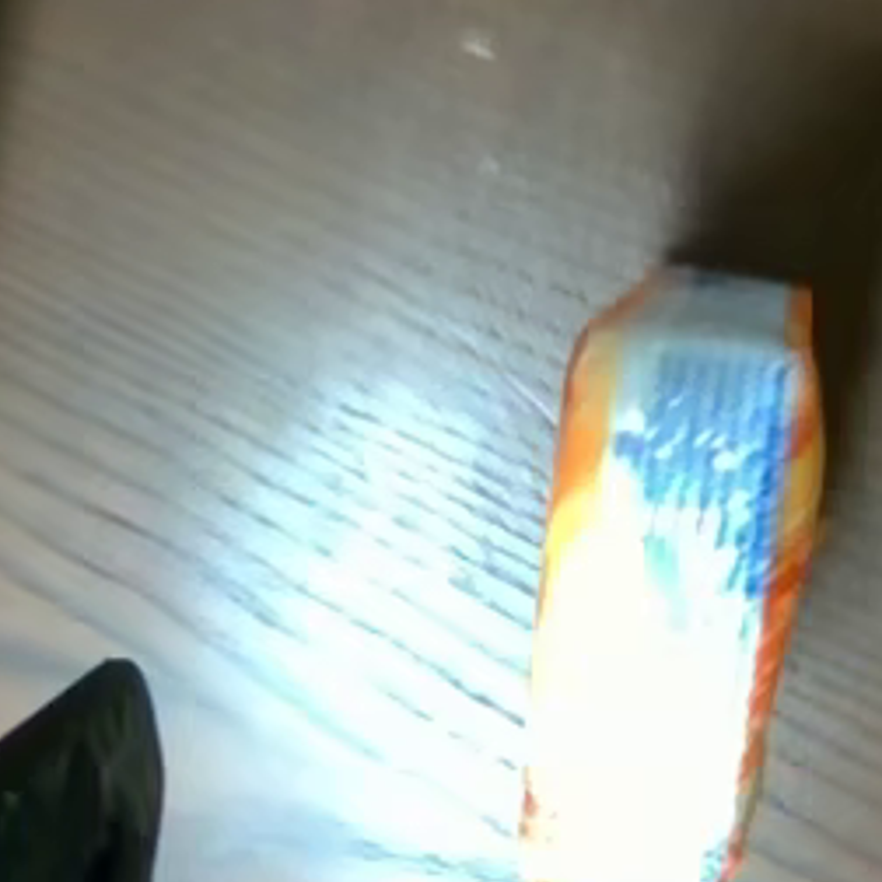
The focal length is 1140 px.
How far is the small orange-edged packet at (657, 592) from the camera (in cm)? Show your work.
True size ≈ 3.0 cm
Edge pixels: (544, 578), (794, 611)
Apparent size = sqrt((794 - 544)^2 + (611 - 578)^2) = 252 px
Distance = focal length * true size / apparent size = 1140 * 3.0 / 252 = 13.6 cm
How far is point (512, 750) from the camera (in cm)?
19.6
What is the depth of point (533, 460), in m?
0.186
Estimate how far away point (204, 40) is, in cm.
18.5
